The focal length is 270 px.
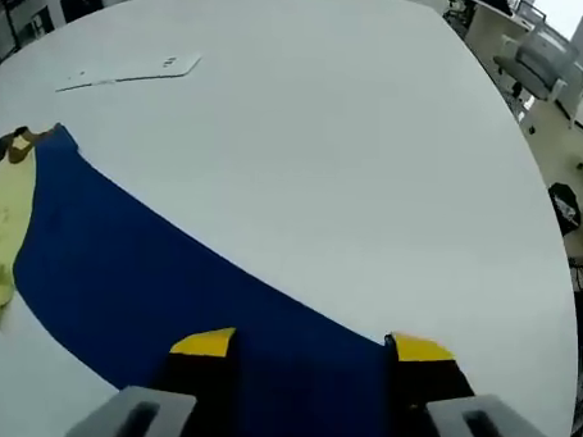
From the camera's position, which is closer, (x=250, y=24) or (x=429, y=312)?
(x=429, y=312)

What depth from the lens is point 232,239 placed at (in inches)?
6.87

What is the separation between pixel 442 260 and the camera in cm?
16.8

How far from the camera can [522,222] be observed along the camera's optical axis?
0.184m

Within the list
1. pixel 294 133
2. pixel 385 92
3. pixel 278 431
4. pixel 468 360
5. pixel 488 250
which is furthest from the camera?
pixel 385 92

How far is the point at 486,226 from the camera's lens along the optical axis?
182 mm

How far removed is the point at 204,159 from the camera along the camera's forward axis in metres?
0.208

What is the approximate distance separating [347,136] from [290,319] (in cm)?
15.8

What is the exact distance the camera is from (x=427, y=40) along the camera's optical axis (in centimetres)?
37.1

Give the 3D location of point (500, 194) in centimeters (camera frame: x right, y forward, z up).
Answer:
(19.6, 19.9, 2.2)

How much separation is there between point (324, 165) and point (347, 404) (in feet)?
0.543

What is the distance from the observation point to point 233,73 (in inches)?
10.84

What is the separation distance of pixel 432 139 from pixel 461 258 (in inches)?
4.87

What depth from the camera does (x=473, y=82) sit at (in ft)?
0.997

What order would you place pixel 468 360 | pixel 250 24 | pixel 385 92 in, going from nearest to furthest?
pixel 468 360 → pixel 385 92 → pixel 250 24

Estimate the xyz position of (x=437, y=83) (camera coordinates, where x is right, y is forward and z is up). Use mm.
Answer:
(191, 286, 177)

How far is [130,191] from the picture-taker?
192 mm

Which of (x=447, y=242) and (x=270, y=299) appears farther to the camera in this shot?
(x=447, y=242)

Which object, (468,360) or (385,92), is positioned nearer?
(468,360)

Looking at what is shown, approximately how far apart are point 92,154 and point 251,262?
0.205m

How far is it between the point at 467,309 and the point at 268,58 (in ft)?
1.101

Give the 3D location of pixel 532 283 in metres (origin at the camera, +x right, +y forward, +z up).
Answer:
(0.200, 0.155, -0.058)

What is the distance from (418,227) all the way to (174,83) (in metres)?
0.296
